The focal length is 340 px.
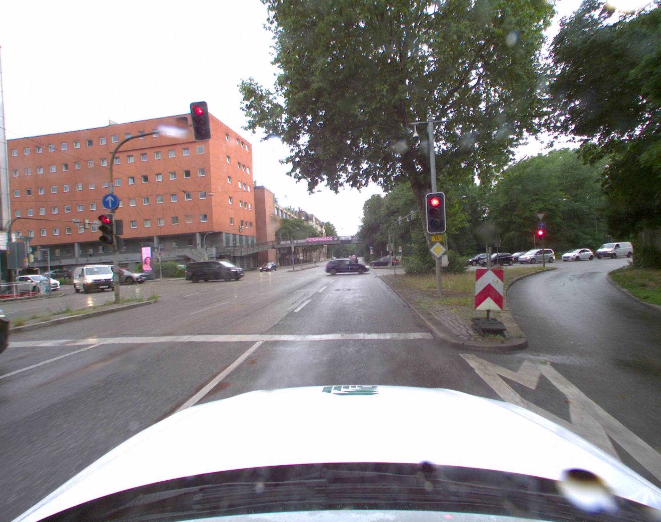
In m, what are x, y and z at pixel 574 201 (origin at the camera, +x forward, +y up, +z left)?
(61.09, 11.07, -45.81)

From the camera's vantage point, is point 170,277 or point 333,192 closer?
point 333,192

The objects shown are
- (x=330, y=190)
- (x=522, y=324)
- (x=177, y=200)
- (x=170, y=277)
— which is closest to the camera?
(x=522, y=324)

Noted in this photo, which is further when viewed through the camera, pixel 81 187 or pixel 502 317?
pixel 81 187

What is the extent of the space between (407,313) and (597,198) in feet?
207

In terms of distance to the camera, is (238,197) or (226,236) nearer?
(226,236)

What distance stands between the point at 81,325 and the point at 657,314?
15.5m

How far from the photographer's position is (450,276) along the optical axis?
63.4 ft

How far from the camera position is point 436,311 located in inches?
331

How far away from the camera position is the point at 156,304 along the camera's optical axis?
13.4 m

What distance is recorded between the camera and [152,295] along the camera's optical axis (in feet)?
47.3

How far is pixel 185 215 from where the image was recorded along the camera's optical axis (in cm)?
5989

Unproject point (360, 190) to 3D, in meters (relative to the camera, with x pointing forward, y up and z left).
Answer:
(29.57, 6.09, -2.70)

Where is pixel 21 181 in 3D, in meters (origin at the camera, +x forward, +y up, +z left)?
(67.27, 15.10, 59.19)

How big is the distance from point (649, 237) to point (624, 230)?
2999 millimetres

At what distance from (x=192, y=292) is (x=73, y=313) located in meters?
7.91

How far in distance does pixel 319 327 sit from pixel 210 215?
5615cm

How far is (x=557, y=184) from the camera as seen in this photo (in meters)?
52.8

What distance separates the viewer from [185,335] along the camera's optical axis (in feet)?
23.6

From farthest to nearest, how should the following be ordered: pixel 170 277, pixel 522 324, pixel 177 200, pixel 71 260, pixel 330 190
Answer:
pixel 71 260 > pixel 177 200 > pixel 170 277 > pixel 330 190 > pixel 522 324

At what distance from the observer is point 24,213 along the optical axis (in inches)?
2643

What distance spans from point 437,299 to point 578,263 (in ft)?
98.4

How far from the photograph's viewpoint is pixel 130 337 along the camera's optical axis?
7199 millimetres
